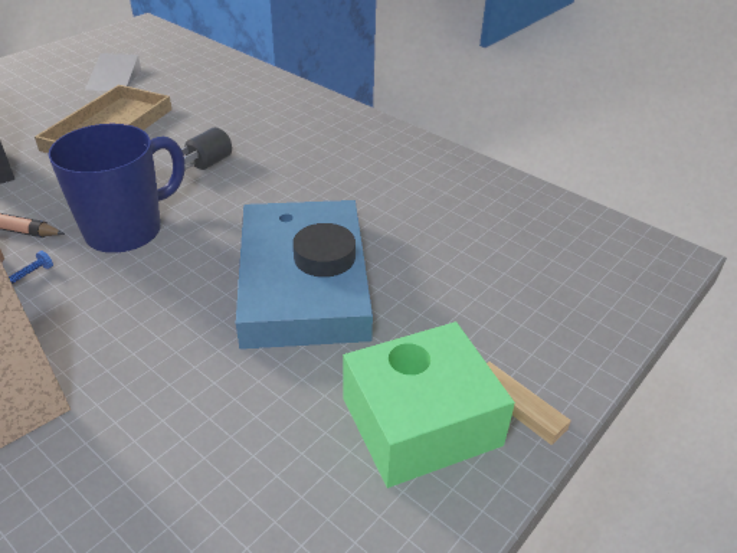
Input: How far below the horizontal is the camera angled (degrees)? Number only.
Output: 41
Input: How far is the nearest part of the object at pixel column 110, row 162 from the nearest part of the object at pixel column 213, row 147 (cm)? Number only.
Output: 3.4
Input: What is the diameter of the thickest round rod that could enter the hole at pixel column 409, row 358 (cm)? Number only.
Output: 2.5
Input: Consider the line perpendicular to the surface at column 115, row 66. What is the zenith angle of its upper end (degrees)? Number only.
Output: 16
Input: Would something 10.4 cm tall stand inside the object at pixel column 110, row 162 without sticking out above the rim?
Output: no
